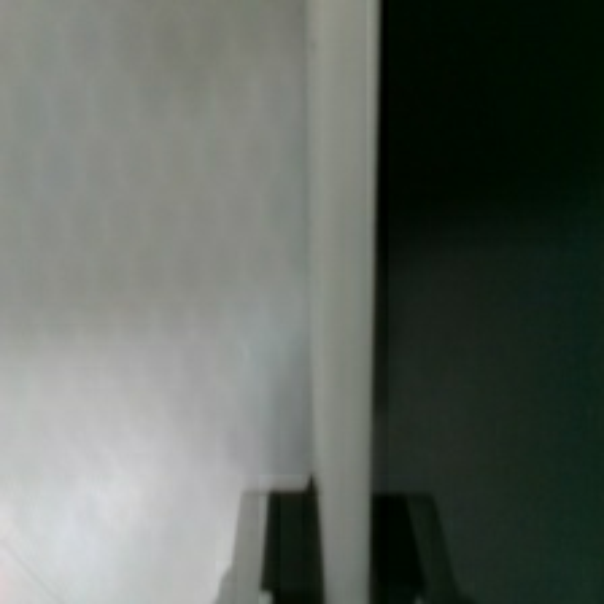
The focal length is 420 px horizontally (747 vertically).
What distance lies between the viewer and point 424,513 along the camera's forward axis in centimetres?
10.0

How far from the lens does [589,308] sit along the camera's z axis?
0.379 feet

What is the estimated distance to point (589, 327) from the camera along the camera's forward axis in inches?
4.59
